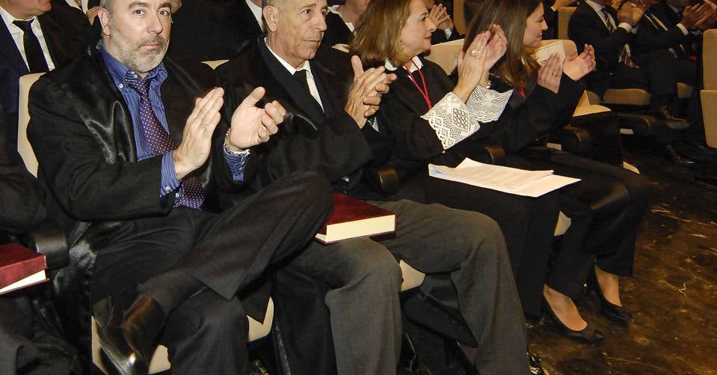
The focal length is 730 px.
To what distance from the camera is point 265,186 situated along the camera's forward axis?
2099 millimetres

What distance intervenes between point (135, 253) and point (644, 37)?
485cm

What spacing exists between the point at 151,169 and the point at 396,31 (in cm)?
127

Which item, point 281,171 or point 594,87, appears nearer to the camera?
point 281,171

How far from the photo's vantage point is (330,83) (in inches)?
106

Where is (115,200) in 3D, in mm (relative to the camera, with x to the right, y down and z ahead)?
(-633, 33, 1847)

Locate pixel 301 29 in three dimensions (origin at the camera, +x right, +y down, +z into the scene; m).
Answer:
(-0.19, -0.52, 2.45)

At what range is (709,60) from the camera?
5030mm

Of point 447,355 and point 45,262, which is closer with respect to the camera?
point 45,262

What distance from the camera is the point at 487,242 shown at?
2.24 m

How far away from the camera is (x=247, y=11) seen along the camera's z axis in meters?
4.43

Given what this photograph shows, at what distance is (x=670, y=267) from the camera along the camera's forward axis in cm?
374

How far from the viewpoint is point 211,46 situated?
4.51 meters

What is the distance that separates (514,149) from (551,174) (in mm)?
272

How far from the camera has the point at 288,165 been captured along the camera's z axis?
7.42 ft

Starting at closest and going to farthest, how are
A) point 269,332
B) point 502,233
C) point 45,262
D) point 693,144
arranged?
point 45,262
point 269,332
point 502,233
point 693,144

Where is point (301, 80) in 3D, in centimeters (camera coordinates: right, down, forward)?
(-20, -37, 254)

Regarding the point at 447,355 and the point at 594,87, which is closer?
the point at 447,355

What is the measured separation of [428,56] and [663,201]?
208cm

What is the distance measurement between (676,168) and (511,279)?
3597mm

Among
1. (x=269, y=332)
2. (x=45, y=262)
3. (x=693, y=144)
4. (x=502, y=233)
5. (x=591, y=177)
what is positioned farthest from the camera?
(x=693, y=144)

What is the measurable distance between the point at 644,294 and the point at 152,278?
2454 millimetres

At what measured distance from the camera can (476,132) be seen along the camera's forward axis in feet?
9.53
